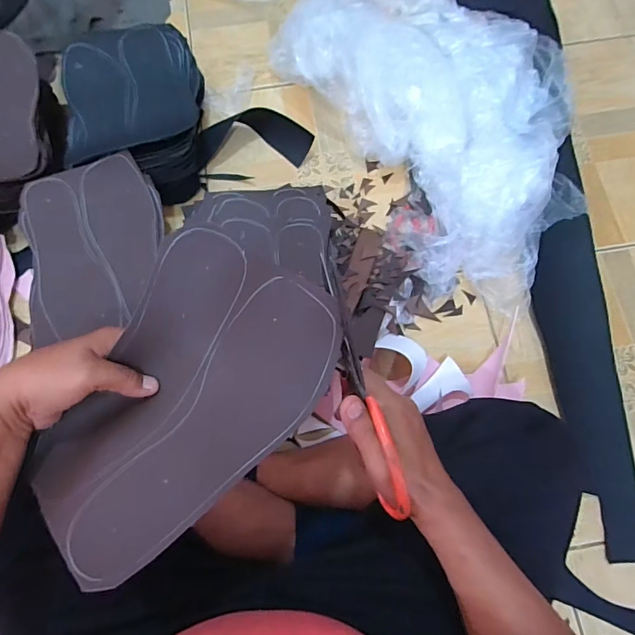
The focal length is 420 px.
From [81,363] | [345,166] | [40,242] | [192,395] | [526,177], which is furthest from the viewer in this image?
[345,166]

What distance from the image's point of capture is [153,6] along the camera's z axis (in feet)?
2.596

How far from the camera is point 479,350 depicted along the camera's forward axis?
64.0cm

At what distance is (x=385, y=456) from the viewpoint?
1.041 ft

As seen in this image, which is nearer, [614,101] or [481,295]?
[481,295]

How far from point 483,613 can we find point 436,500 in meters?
0.084

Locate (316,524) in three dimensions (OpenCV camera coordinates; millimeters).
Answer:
(-2, 234, 481)

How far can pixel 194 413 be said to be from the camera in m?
0.340

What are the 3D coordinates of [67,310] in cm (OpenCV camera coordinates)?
(-33.1, -1.0, 53.8)

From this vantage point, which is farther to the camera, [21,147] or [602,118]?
[602,118]

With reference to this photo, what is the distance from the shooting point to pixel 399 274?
0.657m

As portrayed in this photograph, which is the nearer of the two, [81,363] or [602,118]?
[81,363]

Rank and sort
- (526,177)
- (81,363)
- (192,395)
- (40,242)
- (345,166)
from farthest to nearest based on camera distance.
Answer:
(345,166) → (526,177) → (40,242) → (192,395) → (81,363)

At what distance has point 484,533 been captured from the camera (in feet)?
1.156

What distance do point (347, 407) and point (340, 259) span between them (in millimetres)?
366

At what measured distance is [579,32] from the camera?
0.805m

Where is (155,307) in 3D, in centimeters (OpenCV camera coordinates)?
(-13.5, -0.8, 34.5)

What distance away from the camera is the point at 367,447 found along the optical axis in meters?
0.321

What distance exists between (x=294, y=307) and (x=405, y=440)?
13.8cm

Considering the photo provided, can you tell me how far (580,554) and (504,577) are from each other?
1.083 feet

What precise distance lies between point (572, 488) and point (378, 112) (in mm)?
558

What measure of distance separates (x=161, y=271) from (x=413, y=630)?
40.8 centimetres

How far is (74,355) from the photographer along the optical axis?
1.022 feet
